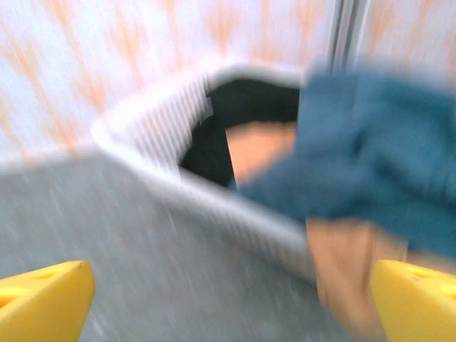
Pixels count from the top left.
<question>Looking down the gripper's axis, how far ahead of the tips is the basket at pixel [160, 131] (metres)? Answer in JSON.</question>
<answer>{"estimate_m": 0.290}</answer>
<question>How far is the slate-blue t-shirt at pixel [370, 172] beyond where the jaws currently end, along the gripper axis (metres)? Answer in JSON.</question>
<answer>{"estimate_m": 0.092}</answer>
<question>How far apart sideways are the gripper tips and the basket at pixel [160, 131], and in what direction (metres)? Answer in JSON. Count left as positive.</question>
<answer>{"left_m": 0.095}</answer>
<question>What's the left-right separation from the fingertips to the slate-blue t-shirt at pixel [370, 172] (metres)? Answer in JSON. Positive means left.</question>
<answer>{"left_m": -0.090}</answer>
